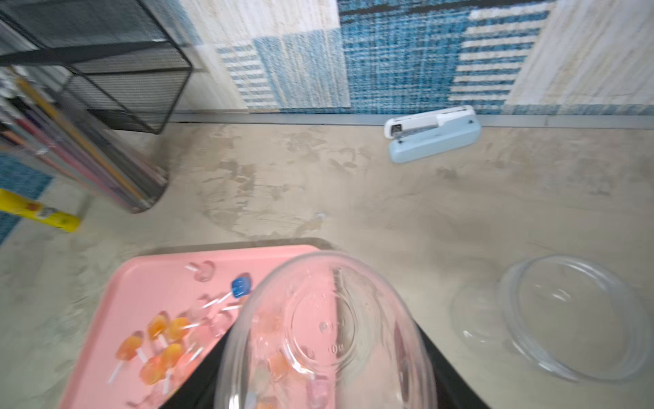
Q: What is the maximum extent of the stapler at [425, 134] in mm? Leave out the unit.
A: 104
Q: How distant is the pink tray at [153, 284] from the stapler at [425, 134] in mm? Leave out the unit.
A: 392
